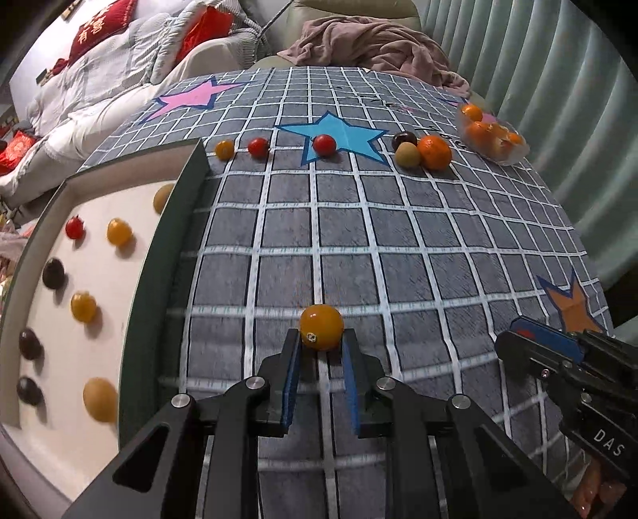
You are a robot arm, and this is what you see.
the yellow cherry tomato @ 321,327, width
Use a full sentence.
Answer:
The true width of the yellow cherry tomato @ 321,327 is 2.2 centimetres.
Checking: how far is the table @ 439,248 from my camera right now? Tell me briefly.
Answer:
The table @ 439,248 appears at a camera distance of 17.1 centimetres.
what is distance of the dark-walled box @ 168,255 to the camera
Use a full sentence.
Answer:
The distance from the camera to the dark-walled box @ 168,255 is 13.7 centimetres.
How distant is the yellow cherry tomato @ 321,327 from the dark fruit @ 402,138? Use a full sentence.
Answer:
The vector from the dark fruit @ 402,138 to the yellow cherry tomato @ 321,327 has a length of 21.2 centimetres.
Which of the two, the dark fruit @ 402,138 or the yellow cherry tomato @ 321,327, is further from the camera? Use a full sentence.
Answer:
Checking the dark fruit @ 402,138 against the yellow cherry tomato @ 321,327, the farther from the camera turns out to be the dark fruit.
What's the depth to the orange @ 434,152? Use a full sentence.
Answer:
From the viewpoint of this photo, the orange @ 434,152 is 20.4 centimetres away.
